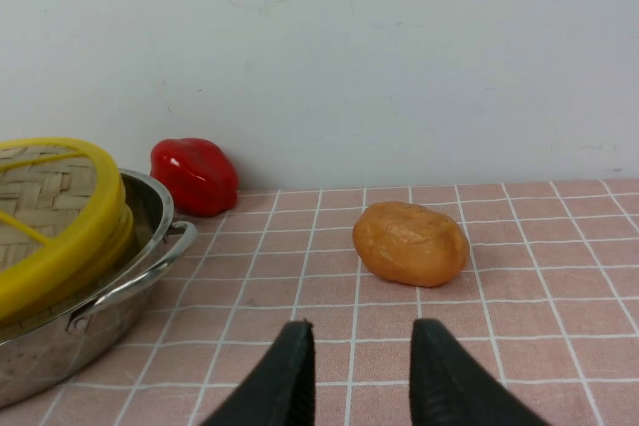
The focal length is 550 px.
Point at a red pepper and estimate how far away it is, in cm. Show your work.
Location: (193, 174)
Endpoints: (168, 139), (224, 211)
Size in the image = sqrt((224 - 168)^2 + (211 - 139)^2) = 91 px
Physical size: about 8.6 cm
Depth = focal length * physical size / size in the image = 550 * 8.6 / 91 = 52.0 cm
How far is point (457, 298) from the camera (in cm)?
39.4
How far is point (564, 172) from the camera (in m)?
0.542
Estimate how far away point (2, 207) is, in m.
0.339
